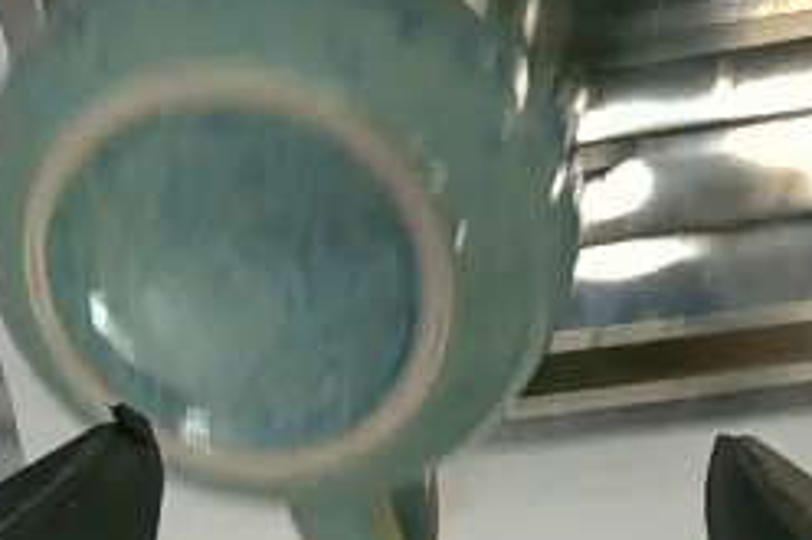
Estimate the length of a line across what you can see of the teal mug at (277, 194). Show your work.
True span ≈ 9.9 cm
Edge pixels: (28, 39), (539, 358)
Span in pixels = √((539 - 28)² + (358 - 39)²) = 602 px
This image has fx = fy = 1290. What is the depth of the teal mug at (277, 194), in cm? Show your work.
Distance = focal length × true span / span in pixels = 1290 × 9.9 / 602 = 21.2 cm
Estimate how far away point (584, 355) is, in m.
0.298
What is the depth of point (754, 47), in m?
0.268
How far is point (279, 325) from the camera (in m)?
0.208
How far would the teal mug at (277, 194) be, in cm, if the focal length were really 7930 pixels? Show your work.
Distance = focal length × true span / span in pixels = 7930 × 9.9 / 602 = 130.4 cm
